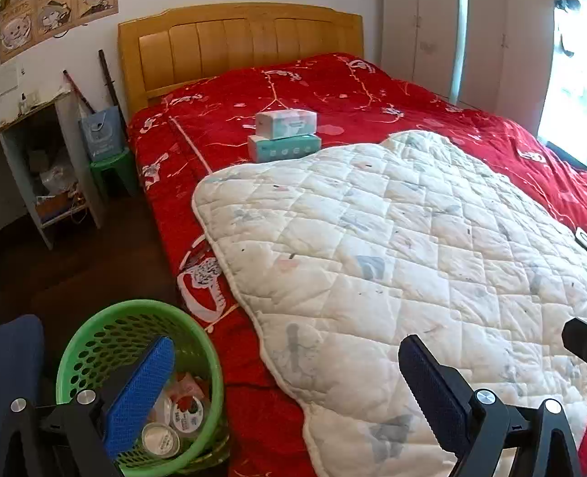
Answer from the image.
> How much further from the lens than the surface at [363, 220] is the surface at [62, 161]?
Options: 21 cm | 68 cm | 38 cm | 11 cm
68 cm
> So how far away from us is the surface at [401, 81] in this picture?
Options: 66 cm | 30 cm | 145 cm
145 cm
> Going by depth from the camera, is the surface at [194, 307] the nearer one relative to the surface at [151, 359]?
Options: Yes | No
No
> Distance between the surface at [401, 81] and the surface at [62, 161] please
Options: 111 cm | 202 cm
202 cm
